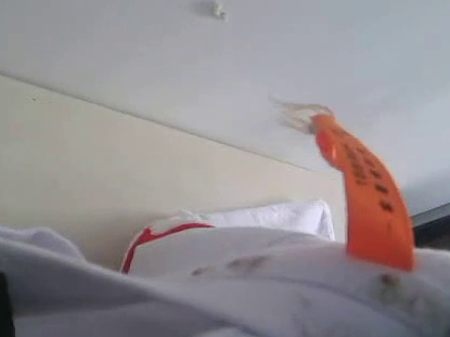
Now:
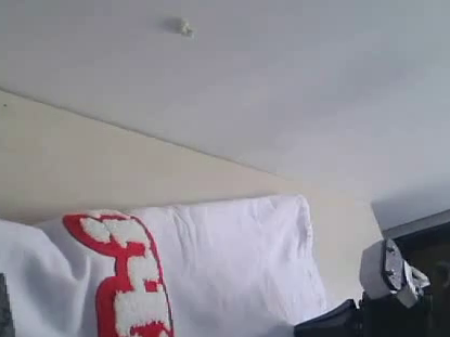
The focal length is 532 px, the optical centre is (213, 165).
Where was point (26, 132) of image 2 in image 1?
[55, 128]
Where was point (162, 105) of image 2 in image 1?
[188, 96]
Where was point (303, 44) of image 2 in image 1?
[334, 27]
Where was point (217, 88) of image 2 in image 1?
[245, 76]
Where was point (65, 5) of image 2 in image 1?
out of view
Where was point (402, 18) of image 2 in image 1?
out of view
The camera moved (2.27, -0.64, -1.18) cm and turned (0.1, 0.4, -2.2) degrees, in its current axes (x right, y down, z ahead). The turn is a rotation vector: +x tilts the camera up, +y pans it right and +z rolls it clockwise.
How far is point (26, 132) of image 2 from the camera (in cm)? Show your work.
Same point in image 1: (55, 128)
Lens distortion: small
With the camera's turn undone = (55, 128) rotated by (-0.1, -0.4, 2.2) degrees = (52, 123)
Parallax in x = 52 − 26 = 26 px
Pixels from centre = 52 − 213 = -161 px
Depth = (focal length × move right − pixels from centre × move ahead) / parallax = (532 × 2.27 − (-161) × (-1.18)) / 26 = (1207.64 − 189.98) / 26 = 1017.66 / 26 = 39.1 cm
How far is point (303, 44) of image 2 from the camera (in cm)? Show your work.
Same point in image 1: (334, 27)
Lens distortion: small
With the camera's turn undone = (334, 27) rotated by (-0.1, -0.4, 2.2) degrees = (335, 33)
Parallax in x = 335 − 303 = 32 px
Pixels from centre = 335 − 213 = 122 px
Depth = (focal length × move right − pixels from centre × move ahead) / parallax = (532 × 2.27 − 122 × (-1.18)) / 32 = (1207.64 − (-143.96)) / 32 = 1351.6 / 32 = 42.2 cm
